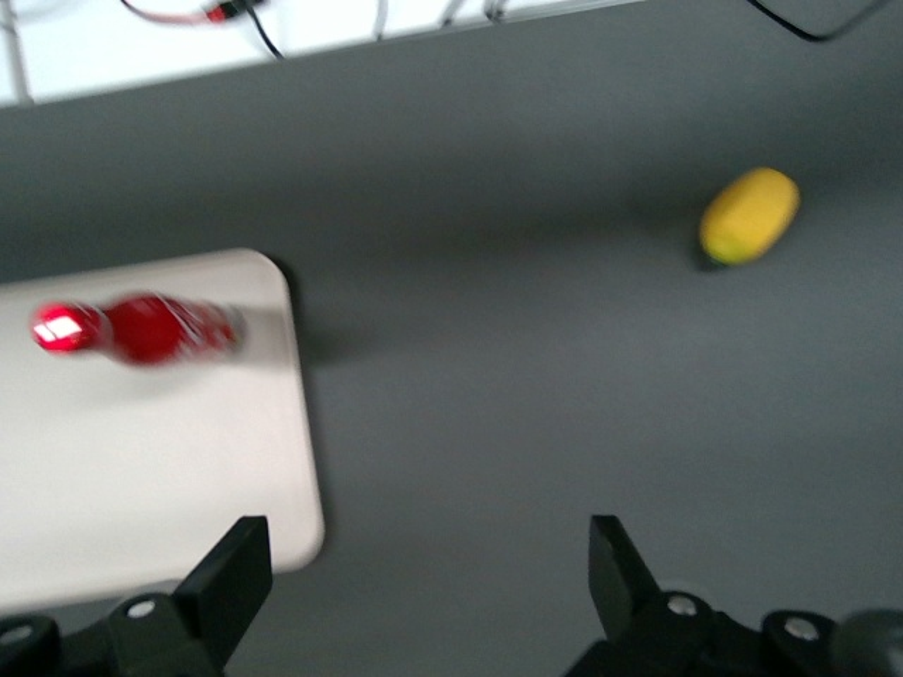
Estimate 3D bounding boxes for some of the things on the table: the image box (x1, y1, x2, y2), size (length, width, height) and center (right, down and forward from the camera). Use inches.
yellow mango: [700, 168, 800, 265]; [3.1, 2.2, 1.9]; [9.3, -3.8, 17.3] in

